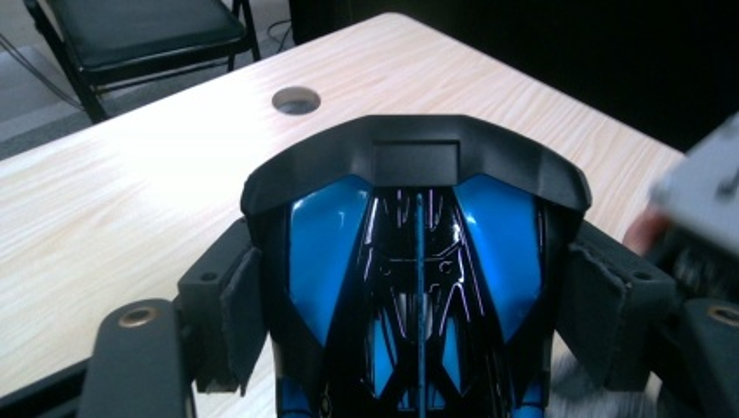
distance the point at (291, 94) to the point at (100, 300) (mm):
257
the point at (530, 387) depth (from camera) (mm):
76
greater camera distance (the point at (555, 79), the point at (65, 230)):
point at (555, 79)
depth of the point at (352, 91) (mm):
413
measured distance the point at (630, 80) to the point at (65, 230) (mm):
836
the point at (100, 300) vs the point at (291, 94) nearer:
point at (100, 300)
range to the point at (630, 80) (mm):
676
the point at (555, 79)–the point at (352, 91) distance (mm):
542
